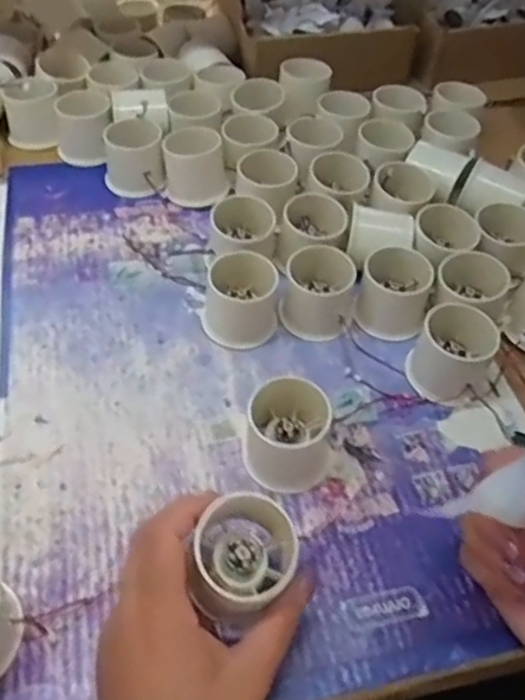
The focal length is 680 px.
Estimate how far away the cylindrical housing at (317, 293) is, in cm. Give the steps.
Opposite edges: (317, 245), (317, 342)
True size ~ 7.3 cm
Size in pixels = 342 - 245 = 97 px
Depth = focal length * true size / size in pixels = 680 * 7.3 / 97 = 51.2 cm
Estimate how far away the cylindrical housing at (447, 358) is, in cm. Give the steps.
Opposite edges: (474, 307), (430, 401)
True size ~ 7.3 cm
Size in pixels = sqrt((474 - 430)**2 + (401 - 307)**2) = 104 px
Depth = focal length * true size / size in pixels = 680 * 7.3 / 104 = 47.7 cm
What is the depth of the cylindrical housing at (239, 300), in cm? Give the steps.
Opposite edges: (239, 251), (239, 349)
True size ~ 7.3 cm
Size in pixels = 349 - 251 = 98 px
Depth = focal length * true size / size in pixels = 680 * 7.3 / 98 = 50.7 cm
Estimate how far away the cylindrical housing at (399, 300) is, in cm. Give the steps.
Opposite edges: (394, 246), (394, 341)
True size ~ 7.2 cm
Size in pixels = 341 - 246 = 95 px
Depth = focal length * true size / size in pixels = 680 * 7.2 / 95 = 51.5 cm
